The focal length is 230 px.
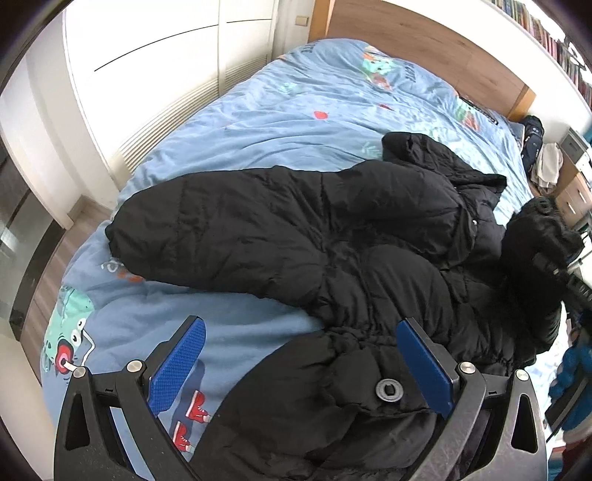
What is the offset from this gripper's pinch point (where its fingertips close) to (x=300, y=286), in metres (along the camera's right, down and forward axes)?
(0.000, 0.008, 0.134)

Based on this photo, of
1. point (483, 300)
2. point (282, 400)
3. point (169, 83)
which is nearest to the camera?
point (282, 400)

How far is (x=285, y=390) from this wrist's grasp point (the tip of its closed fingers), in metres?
0.114

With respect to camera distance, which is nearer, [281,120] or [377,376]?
[377,376]

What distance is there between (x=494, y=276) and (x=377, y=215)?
273 millimetres

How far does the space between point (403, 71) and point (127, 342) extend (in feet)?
4.576

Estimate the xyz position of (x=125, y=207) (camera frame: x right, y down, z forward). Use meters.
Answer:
(-0.261, -0.065, 0.260)

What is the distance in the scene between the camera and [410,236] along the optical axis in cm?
33.3

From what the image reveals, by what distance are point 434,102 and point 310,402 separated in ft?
4.024

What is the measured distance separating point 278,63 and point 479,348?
1.136m

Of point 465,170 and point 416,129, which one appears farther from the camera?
point 416,129

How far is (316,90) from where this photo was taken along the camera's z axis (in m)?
0.612

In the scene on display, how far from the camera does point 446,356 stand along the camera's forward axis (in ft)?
0.227

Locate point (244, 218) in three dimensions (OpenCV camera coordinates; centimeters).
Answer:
(-7.1, -4.2, 28.3)

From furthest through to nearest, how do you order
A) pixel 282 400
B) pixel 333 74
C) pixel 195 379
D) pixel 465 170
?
pixel 333 74, pixel 465 170, pixel 195 379, pixel 282 400

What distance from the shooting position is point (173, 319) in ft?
0.836

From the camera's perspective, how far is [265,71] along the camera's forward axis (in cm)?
65.9

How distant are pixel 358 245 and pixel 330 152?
0.772 ft

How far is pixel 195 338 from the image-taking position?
0.318 feet

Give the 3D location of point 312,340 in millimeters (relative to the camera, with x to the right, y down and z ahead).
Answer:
(12, 95, 229)

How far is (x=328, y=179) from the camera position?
0.339m

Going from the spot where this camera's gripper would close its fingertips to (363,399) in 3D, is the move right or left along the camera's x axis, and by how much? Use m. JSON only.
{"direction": "right", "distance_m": 0.056}

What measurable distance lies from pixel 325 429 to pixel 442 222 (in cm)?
33.8

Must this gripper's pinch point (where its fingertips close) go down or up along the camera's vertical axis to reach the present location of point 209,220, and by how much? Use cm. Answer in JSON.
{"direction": "up", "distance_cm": 7.3}

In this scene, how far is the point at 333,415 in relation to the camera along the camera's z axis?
0.179m

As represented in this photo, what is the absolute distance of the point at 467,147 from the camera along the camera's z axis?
631mm

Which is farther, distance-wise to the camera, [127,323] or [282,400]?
[127,323]
